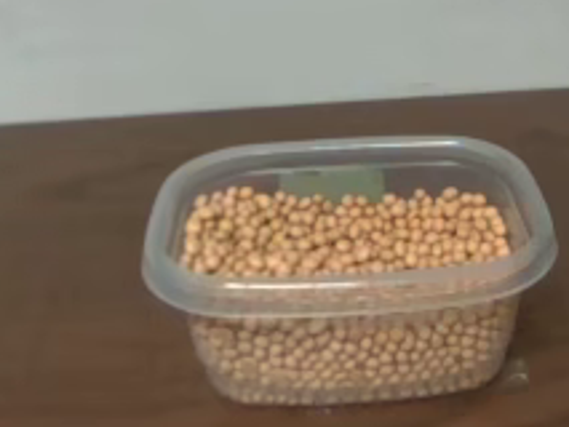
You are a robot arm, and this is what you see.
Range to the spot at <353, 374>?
Maybe 340 mm.
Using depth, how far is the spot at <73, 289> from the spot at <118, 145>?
That's roughly 166 mm.
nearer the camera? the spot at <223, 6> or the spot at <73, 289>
The spot at <73, 289>, I think.
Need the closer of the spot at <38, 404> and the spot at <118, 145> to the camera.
The spot at <38, 404> is closest.
